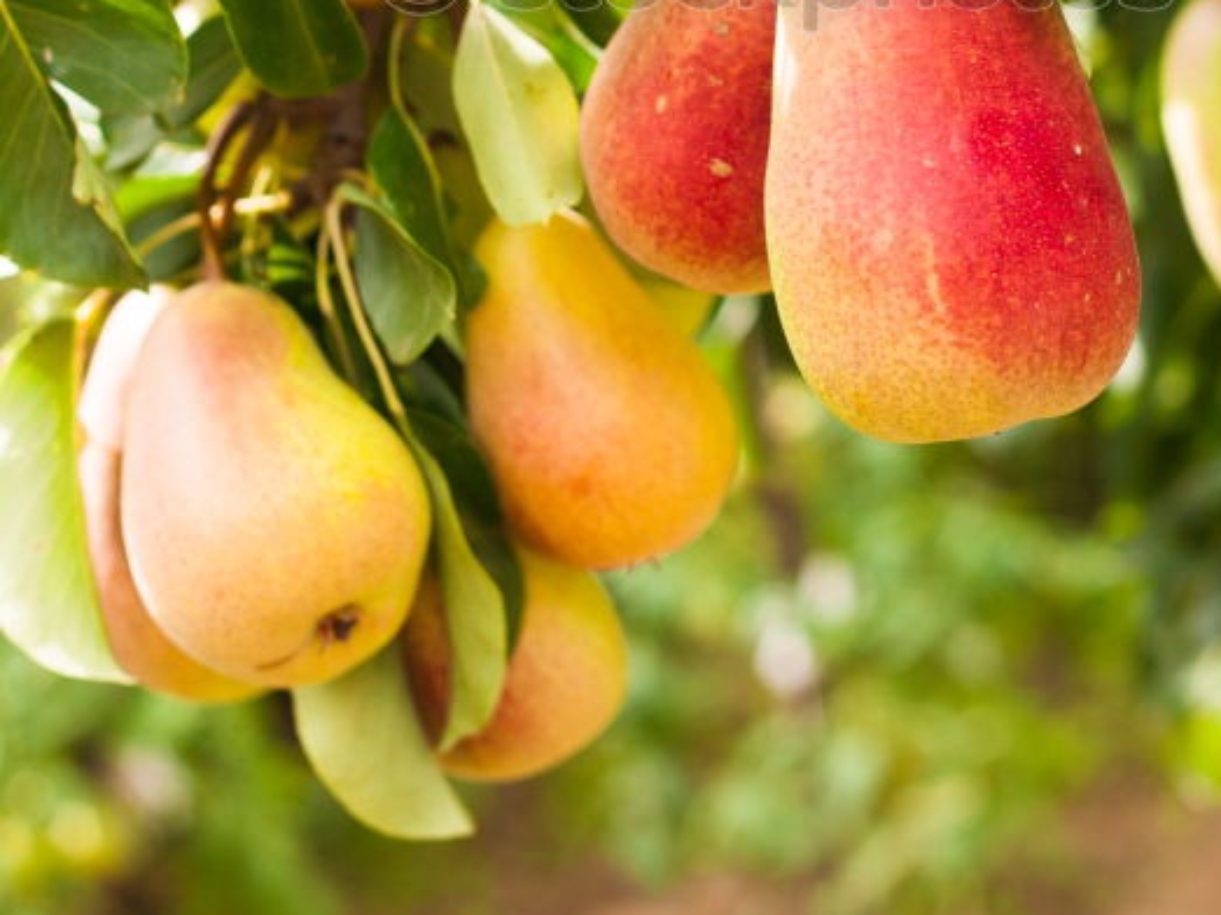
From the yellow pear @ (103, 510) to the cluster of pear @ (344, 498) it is 6.5 centimeters.
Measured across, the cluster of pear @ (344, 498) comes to 13.6 centimeters.
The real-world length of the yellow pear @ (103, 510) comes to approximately 8.3 centimeters.
